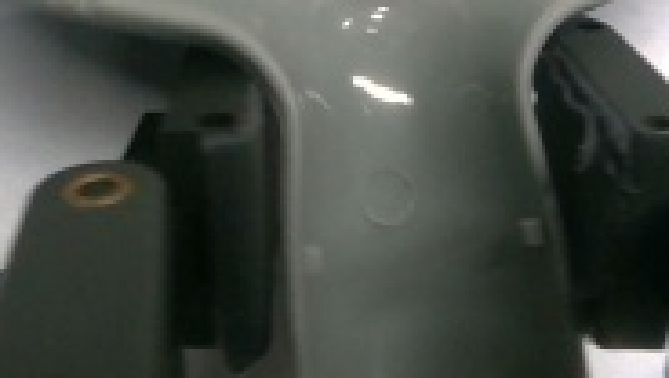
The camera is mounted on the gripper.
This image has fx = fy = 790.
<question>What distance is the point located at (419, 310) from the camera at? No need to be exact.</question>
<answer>About 0.09 meters from the camera.</answer>
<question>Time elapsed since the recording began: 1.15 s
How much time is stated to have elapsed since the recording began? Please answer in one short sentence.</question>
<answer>The stated elapsed time is 1.15 s.</answer>
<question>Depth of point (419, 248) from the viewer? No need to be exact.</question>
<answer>It's 0.09 meters away.</answer>
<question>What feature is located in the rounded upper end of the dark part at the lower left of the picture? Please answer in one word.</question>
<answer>Hole</answer>
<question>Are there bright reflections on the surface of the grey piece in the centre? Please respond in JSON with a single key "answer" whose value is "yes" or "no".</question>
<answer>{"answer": "yes"}</answer>
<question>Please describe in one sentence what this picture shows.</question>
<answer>The picture is a blurry close view of a glossy grey piece that widens toward the top, with dark mechanical parts on either side and a pale background.</answer>
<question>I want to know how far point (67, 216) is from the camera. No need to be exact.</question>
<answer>The depth is 0.07 meters.</answer>
